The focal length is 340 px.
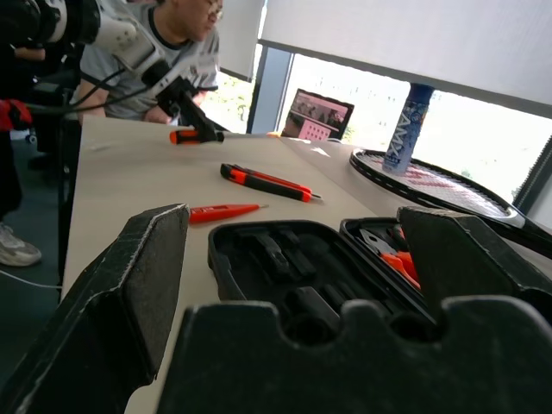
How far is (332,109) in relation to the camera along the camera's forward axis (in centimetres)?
113.5

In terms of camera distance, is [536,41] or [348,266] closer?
[348,266]

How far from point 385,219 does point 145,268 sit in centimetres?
36.4

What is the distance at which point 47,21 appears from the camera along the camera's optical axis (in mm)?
368

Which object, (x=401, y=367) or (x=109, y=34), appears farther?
(x=109, y=34)

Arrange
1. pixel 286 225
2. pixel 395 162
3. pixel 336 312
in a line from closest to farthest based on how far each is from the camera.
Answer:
pixel 336 312 → pixel 286 225 → pixel 395 162

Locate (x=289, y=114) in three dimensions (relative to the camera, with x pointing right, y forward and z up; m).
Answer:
(0.062, 1.274, 0.339)

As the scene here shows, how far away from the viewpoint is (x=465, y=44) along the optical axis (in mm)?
738

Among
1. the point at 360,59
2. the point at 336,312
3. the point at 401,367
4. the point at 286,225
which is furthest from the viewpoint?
the point at 360,59

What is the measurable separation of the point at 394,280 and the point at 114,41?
1.473 feet

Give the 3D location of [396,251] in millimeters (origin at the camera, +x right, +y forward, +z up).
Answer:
(123, 340, -46)

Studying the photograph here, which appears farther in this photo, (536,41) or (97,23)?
(536,41)

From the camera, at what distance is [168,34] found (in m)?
1.019

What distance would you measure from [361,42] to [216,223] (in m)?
0.807

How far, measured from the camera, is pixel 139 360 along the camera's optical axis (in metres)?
0.064

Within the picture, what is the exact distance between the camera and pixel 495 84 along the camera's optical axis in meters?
0.696

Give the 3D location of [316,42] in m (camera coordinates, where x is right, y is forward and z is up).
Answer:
(0.148, 1.162, 0.555)

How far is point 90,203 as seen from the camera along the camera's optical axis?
33.4cm

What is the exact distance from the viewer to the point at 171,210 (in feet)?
0.294

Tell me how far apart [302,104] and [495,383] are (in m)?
1.253

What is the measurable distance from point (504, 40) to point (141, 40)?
692mm

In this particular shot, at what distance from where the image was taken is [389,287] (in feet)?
0.894

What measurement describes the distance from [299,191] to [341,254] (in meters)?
0.155
